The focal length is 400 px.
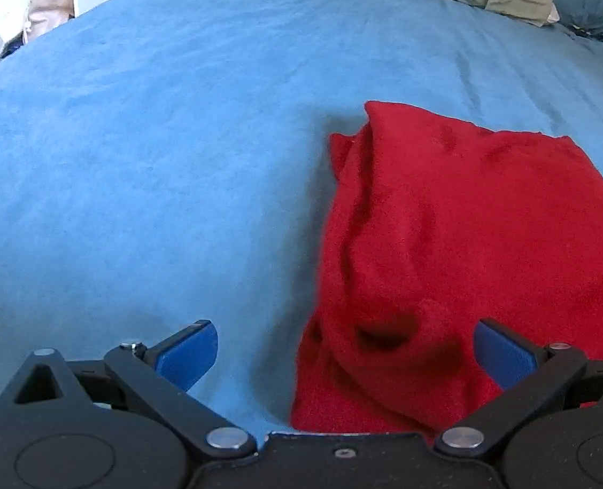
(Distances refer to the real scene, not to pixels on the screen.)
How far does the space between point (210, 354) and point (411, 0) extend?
887mm

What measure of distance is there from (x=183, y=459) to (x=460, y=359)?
138 millimetres

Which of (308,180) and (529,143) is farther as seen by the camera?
(529,143)

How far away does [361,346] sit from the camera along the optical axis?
0.17 metres

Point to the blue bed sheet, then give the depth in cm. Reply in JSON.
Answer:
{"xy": [109, 160], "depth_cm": 24.9}

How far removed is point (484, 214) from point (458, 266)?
51mm

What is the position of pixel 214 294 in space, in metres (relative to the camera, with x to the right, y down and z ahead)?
(-0.042, 0.024, 0.189)

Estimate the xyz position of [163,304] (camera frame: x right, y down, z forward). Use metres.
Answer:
(-0.066, 0.029, 0.182)

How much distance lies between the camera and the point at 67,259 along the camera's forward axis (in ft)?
0.62

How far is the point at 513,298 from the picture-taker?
18.5 cm

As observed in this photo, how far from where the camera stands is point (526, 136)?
0.31 m

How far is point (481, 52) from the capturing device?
53.7 centimetres

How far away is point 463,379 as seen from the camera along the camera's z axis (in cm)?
15.5

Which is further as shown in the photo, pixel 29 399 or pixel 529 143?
pixel 529 143

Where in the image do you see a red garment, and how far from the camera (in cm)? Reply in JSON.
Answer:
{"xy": [466, 247], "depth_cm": 20.5}

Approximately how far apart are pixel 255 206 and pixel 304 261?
0.05m

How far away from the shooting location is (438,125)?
0.961ft

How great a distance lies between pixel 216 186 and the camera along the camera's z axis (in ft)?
0.79

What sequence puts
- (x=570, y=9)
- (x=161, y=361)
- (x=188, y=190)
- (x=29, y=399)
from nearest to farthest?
(x=29, y=399) → (x=161, y=361) → (x=188, y=190) → (x=570, y=9)
